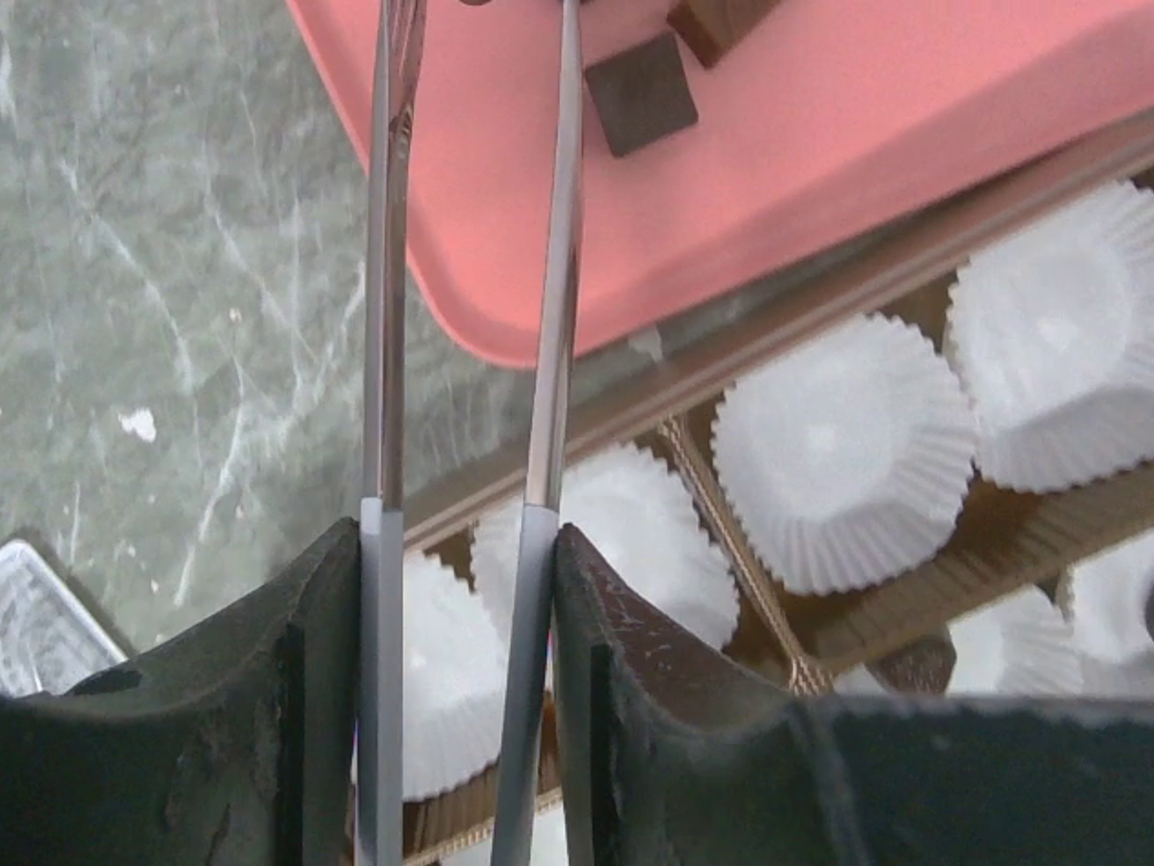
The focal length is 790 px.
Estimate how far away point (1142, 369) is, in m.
0.244
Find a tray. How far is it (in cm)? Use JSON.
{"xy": [875, 101], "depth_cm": 23.6}
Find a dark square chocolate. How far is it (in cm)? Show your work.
Pixel: (640, 90)
Edges: (627, 50), (658, 139)
Apparent size = √((658 − 627)² + (139 − 50)²) = 94 px
Real size ≈ 2.6 cm
Distance from the camera = focal length × real size ÷ apparent size = 790 × 2.6 ÷ 94 = 21.9 cm
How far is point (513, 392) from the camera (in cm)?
26.7
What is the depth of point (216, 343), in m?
0.268
